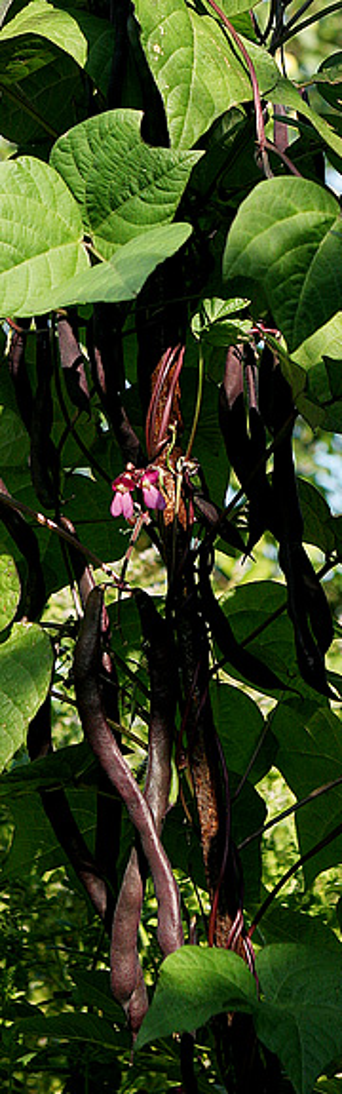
The long bean pod seen at (156, 807) vs point (276, 250): is the first one nearer the camera? Yes or no?
no

Compared with point (232, 727), is point (303, 259) farther from the camera? Yes or no?
no

The long bean pod seen at (156, 807) from the green leaf seen at (120, 177), distance in mm?
276 mm

Need depth of the green leaf seen at (120, 177) from the camera. Use mm.
659 mm

How far from the camera would you say point (240, 88) is in mm?
701 mm

Length of the straight line joining point (303, 259) and point (232, 727) in mm?
338 mm

Point (276, 250) from point (240, 88), distance in mm?
122 mm

